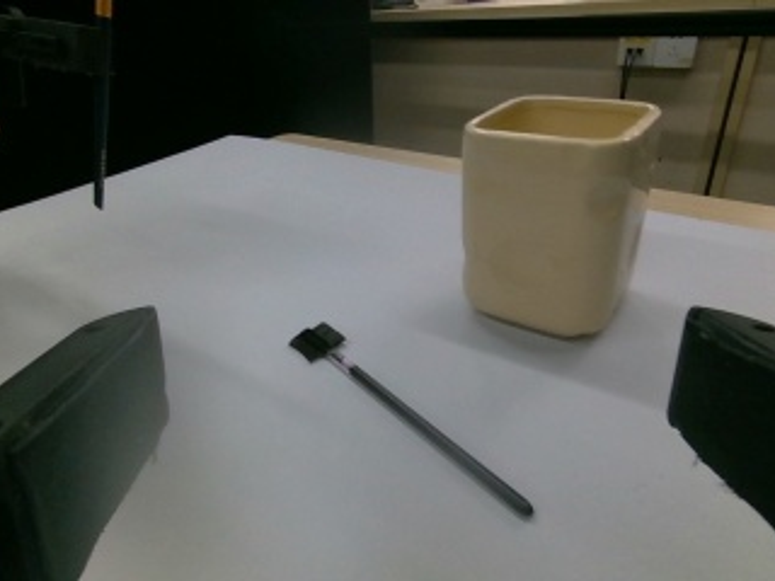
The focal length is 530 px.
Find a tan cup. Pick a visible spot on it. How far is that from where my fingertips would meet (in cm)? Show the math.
Where the fingertips would meet: pixel (411, 319), depth ≈ 11.2 cm
Tan cup: pixel (558, 151), depth ≈ 23.5 cm
Ahead = object depth − fingertip depth = 23.5 − 11.2 = 12.3 cm
Right of the fingertips ≈ 7.5 cm
Down from the fingertips ≈ -6.8 cm
Total distance = √(ahead² + right² + down²) = √(12.3² + 7.5² + (-6.8)²) = 15.9 cm
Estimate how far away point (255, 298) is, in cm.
35.5
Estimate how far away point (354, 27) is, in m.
1.382
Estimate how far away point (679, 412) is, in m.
0.087
